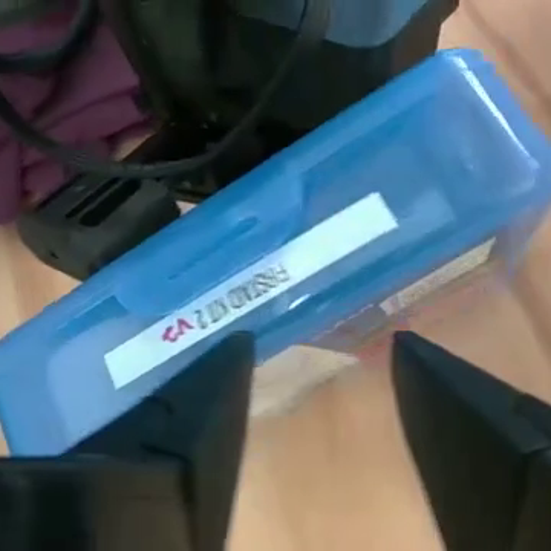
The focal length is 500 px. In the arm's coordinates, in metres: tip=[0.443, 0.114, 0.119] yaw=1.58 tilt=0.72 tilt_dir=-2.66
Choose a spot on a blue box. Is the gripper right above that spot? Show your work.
Blue box: pixel (407, 193)
Spot straight below the gripper: (412, 387)
Offset right in the picture ≈ 0.019 m
Offset up in the picture ≈ 0.035 m
Picture right, in the arm's axes = (cos(yaw), sin(yaw)) = (cos(1.58), sin(1.58)) = (-0.009, 1.000)
Picture up, in the arm's axes = (-sin(yaw), cos(yaw)) = (-1.000, -0.009)
Move = offset right · picture right + offset up · picture up = 0.019 · (-0.009, 1.000) + 0.035 · (-1.000, -0.009) = (-0.035, 0.019) m
Target = tip + move = (0.443, 0.114) + (-0.035, 0.019) = (0.408, 0.133) m
Length of the move = √((-0.035)² + 0.019²) = 0.040 m
Lined up (within 0.02 m)? 0.040 ≥ 0.02, so no
